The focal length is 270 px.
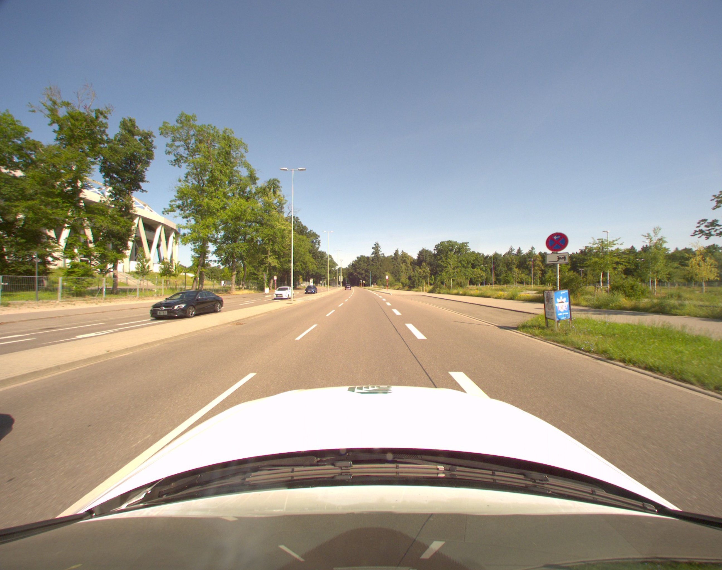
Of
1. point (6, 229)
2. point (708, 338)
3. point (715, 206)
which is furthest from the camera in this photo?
point (6, 229)

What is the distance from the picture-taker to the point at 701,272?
37814 millimetres

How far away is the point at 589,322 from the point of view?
8.61m

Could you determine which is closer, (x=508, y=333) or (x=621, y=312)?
(x=508, y=333)

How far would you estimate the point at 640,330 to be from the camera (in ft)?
21.4

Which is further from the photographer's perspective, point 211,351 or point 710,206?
point 710,206

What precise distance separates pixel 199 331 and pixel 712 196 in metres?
19.6

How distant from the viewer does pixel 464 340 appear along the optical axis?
7.13 meters

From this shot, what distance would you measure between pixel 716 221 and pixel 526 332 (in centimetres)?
978

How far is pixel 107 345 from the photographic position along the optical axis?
6.49 metres

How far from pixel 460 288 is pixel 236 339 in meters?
31.0

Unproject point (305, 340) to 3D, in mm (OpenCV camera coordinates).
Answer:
(-1644, 1536, 7324)

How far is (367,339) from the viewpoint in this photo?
7238 mm

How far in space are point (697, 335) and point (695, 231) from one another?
7996mm

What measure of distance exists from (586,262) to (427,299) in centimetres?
1130

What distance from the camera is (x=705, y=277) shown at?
37238mm

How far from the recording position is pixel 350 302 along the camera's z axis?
22.9 meters

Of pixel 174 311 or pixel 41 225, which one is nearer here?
pixel 174 311

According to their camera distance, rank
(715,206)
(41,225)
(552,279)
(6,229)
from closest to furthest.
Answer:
(715,206) → (552,279) → (41,225) → (6,229)

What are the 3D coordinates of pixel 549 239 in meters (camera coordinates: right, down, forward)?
(5.72, -1.36, 8.43)

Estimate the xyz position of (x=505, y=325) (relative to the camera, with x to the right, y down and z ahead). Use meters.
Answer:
(4.88, 1.45, 9.46)

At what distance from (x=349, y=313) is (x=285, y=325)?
171 inches

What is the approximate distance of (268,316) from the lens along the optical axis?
13389 millimetres
